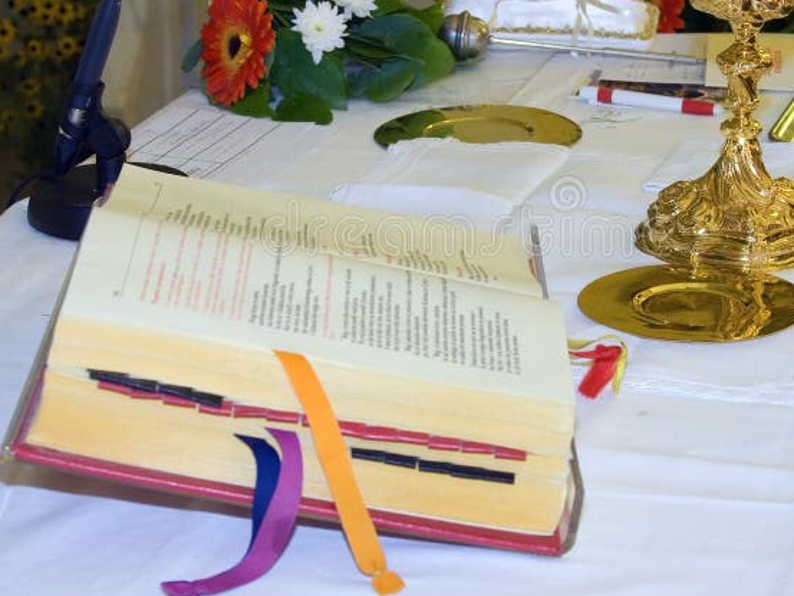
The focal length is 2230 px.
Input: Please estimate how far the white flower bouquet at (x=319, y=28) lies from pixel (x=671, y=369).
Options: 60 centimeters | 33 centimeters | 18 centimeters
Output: 60 centimeters
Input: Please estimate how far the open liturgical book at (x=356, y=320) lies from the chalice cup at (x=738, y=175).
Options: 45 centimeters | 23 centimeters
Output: 45 centimeters
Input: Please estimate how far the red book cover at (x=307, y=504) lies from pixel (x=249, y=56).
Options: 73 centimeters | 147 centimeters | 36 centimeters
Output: 73 centimeters
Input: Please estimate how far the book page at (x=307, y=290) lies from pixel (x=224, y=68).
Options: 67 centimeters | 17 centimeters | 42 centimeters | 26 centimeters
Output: 67 centimeters
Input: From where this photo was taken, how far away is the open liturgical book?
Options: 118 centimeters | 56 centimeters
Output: 118 centimeters
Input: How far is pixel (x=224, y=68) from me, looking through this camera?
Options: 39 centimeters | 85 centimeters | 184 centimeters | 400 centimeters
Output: 184 centimeters
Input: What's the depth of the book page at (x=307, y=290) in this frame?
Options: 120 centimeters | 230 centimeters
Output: 120 centimeters
